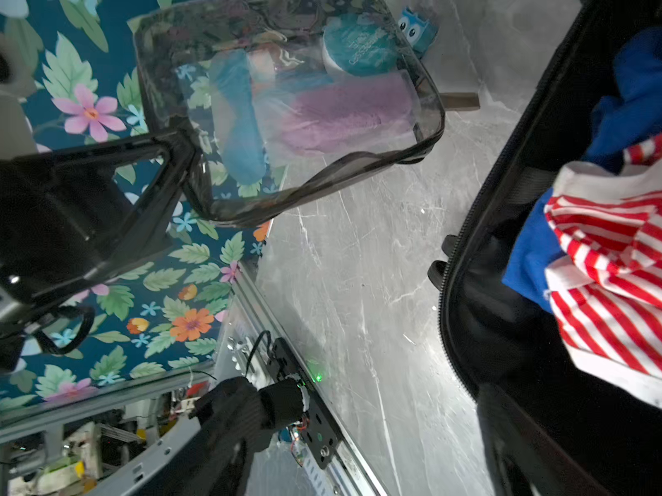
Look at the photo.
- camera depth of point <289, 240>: 518 mm
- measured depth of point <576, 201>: 132 mm
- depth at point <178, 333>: 683 mm
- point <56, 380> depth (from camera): 593 mm
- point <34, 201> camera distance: 165 mm
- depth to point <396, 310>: 338 mm
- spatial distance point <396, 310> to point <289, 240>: 252 mm
